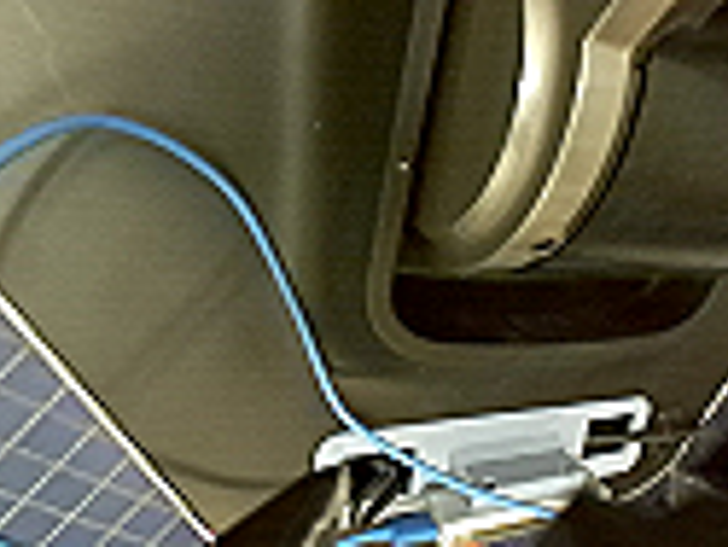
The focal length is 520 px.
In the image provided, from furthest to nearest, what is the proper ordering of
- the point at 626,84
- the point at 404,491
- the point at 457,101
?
the point at 404,491 > the point at 457,101 > the point at 626,84

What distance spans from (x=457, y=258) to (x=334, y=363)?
8.2 cm

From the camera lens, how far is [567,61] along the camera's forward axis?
0.134 m

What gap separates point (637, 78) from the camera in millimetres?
135

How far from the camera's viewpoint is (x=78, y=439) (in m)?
0.566

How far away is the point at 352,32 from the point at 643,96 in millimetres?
101

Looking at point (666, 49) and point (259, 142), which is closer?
point (666, 49)

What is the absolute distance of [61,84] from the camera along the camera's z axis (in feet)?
0.578

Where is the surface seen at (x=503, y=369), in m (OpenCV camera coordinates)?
(0.073, 0.050, 0.267)

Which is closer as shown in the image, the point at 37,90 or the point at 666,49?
the point at 666,49

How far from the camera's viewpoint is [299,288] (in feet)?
0.714

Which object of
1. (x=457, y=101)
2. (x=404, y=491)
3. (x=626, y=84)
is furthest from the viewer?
(x=404, y=491)

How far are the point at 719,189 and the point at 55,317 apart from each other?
0.231m

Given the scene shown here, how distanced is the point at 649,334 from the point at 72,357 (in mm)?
269

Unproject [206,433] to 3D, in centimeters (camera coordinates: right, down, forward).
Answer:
(-6.6, 6.8, 22.6)

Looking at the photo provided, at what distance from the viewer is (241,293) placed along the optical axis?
0.703ft

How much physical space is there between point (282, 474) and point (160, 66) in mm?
178

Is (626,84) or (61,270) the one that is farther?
(61,270)

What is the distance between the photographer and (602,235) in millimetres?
162

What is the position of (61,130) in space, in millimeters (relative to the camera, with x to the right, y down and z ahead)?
(-98, -46, 178)

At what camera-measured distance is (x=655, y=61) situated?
0.444 ft

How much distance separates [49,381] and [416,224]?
0.486 meters

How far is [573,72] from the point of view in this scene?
13.4cm
